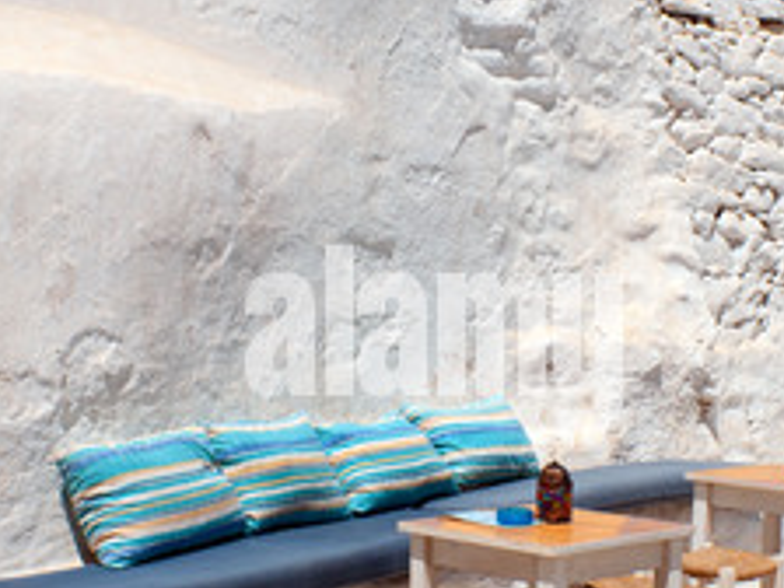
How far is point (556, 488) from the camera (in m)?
4.242
